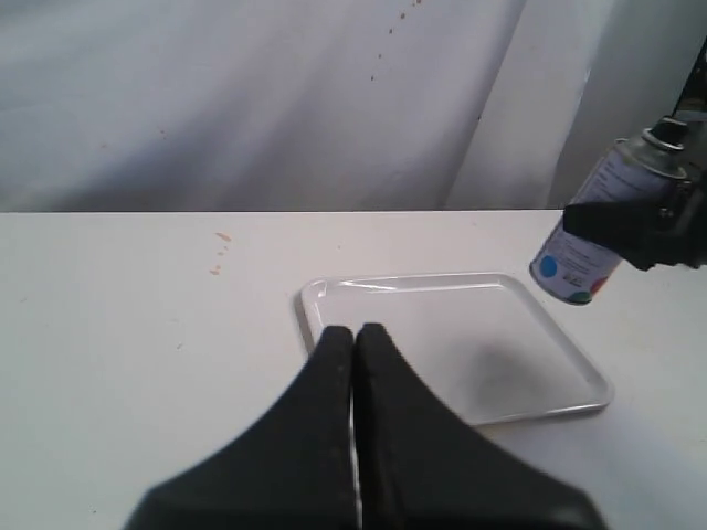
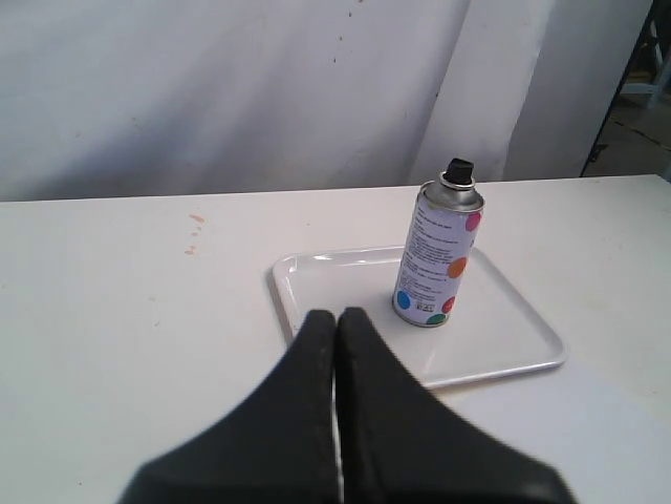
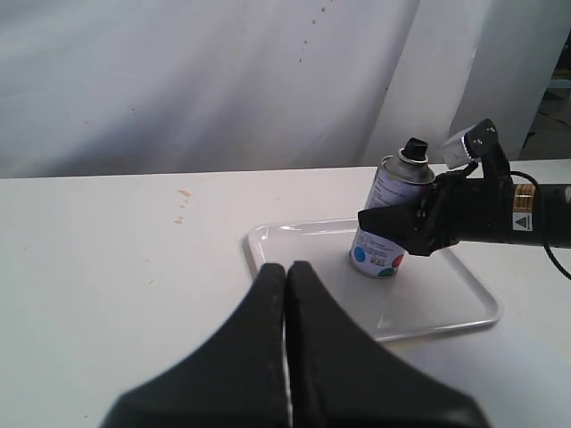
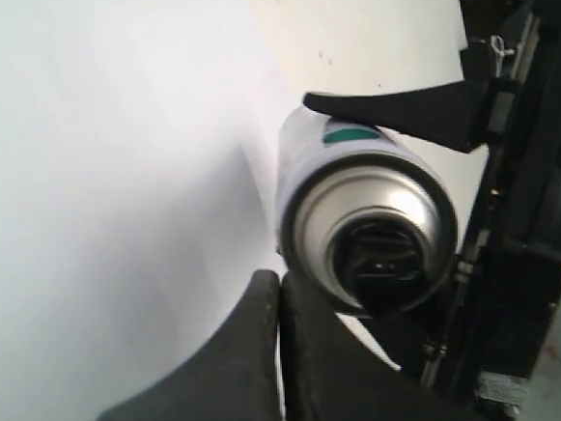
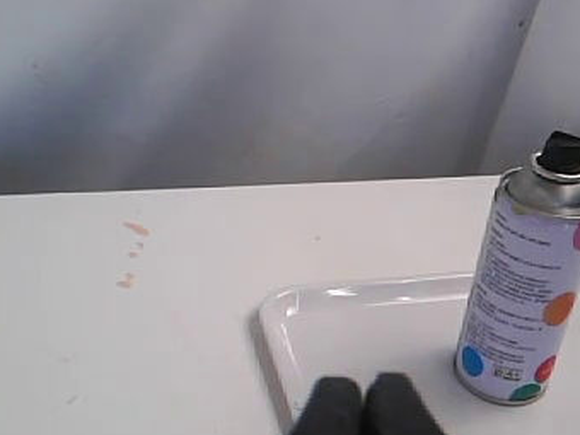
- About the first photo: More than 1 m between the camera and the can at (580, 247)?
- No
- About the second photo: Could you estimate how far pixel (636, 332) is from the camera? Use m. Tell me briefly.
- Looks like 0.579 m.
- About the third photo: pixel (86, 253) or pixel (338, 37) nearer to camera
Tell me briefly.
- Pixel (86, 253) is nearer.
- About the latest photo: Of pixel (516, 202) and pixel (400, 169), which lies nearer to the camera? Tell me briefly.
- It's pixel (516, 202).
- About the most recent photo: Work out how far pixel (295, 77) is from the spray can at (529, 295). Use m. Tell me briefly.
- My estimate is 0.461 m.
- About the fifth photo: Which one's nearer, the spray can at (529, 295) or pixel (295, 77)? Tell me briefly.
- The nearer one is the spray can at (529, 295).
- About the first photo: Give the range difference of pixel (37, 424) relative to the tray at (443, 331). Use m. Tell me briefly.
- About -0.170 m.
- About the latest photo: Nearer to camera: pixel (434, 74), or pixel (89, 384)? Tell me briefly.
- Pixel (89, 384) is closer.
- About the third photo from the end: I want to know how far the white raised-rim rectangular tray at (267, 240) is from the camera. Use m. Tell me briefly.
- That's 0.594 m.
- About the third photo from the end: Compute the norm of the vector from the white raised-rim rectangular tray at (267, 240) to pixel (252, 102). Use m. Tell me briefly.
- Around 0.350 m, point to point.
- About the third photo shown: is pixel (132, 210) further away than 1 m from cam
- No
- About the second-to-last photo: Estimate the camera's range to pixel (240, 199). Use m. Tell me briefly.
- Somewhere near 0.284 m.
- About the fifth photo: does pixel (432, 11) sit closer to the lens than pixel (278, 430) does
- No
